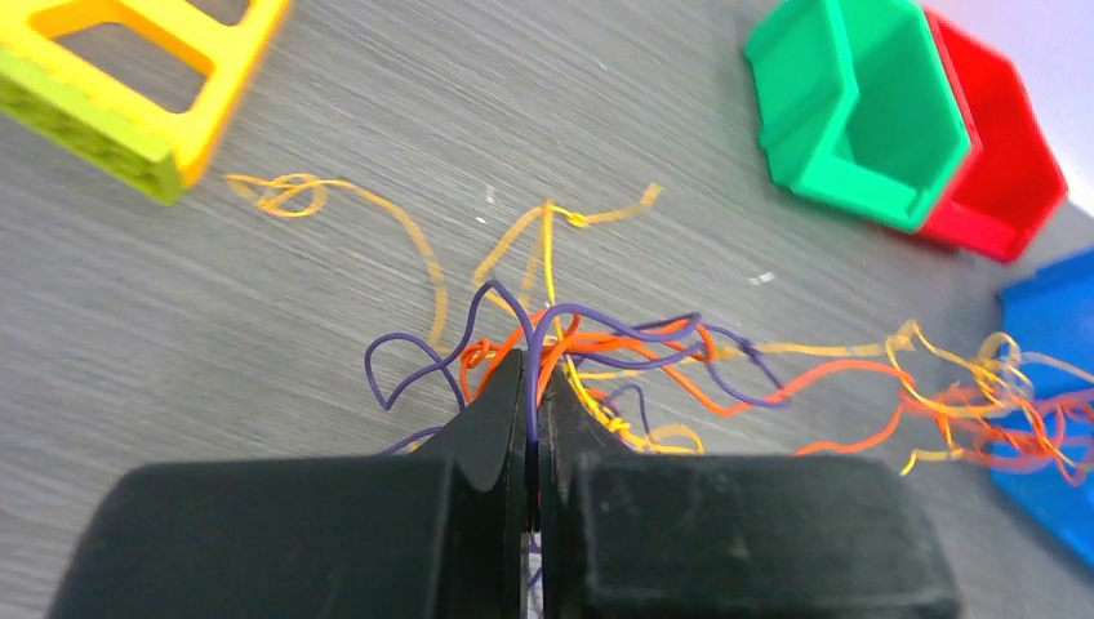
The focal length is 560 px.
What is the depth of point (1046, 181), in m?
0.435
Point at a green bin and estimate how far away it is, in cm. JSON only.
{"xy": [863, 136], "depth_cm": 45.5}
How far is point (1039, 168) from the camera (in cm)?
44.2
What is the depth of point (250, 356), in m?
0.219
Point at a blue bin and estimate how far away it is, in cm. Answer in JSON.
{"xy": [1050, 299], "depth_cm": 43.7}
